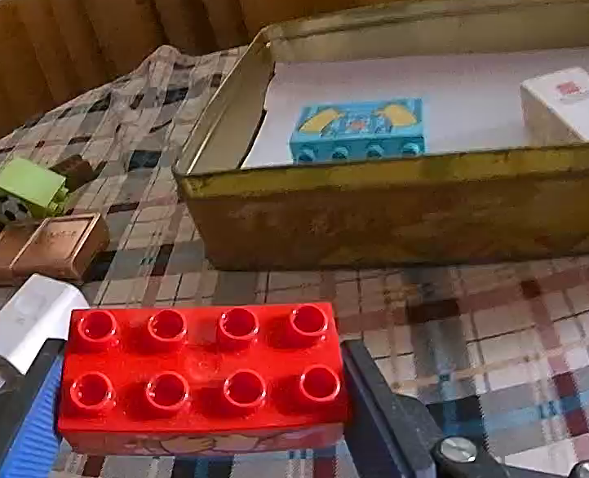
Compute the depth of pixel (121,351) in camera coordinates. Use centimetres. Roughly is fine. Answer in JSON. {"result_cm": 10}
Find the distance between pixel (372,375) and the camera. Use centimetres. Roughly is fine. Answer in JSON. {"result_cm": 10}
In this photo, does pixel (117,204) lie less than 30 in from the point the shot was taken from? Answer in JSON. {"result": true}
